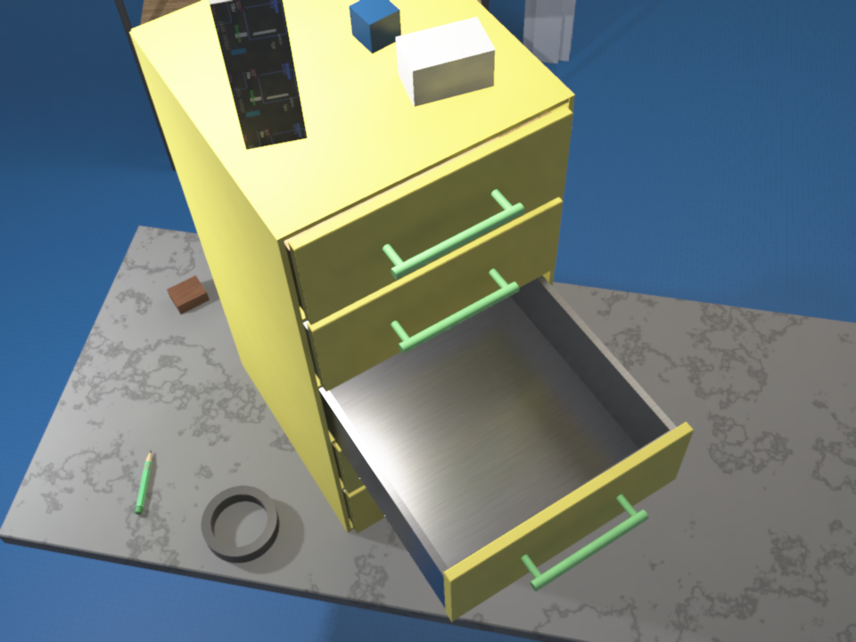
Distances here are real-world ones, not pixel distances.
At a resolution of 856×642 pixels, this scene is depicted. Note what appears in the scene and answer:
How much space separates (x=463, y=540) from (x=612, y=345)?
538 mm

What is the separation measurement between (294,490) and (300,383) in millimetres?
336

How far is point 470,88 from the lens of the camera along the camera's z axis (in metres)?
0.957

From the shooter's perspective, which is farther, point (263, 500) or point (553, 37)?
point (553, 37)

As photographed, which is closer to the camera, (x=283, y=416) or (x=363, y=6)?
(x=363, y=6)

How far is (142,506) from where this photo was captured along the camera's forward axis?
1404 mm

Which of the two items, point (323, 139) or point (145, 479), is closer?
point (323, 139)

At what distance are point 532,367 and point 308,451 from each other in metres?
0.324

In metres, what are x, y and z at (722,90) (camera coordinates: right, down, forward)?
(0.775, -0.606, 2.695)

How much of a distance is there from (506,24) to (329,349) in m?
2.072

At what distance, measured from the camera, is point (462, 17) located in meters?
1.022

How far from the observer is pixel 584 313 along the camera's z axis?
1572mm

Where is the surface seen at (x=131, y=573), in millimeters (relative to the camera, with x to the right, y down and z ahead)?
(-576, 491, 1991)

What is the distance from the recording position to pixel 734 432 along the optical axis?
1448 millimetres

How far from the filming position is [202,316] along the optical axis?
1.591 meters

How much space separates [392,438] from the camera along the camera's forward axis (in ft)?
3.841

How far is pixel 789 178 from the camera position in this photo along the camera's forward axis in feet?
8.248

